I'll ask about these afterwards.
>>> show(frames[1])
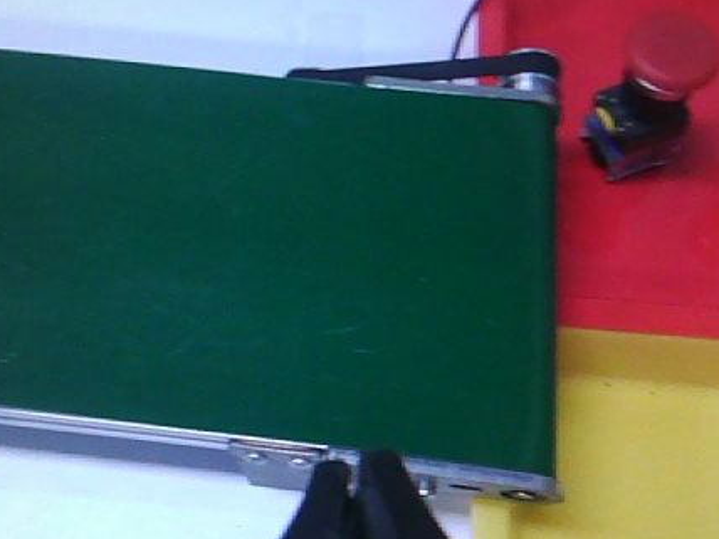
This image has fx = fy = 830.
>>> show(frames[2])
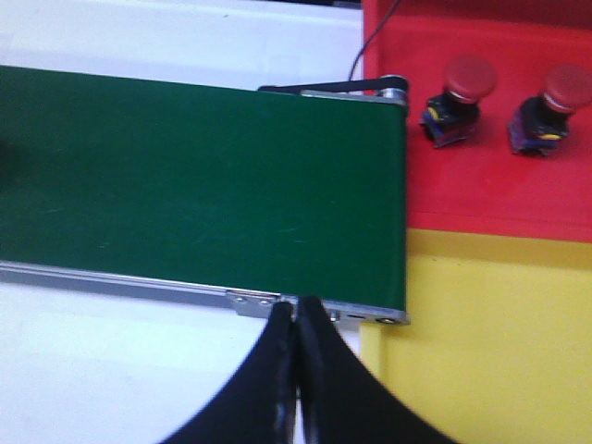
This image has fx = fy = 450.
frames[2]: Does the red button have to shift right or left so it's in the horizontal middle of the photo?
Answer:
left
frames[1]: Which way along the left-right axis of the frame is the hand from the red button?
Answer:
left
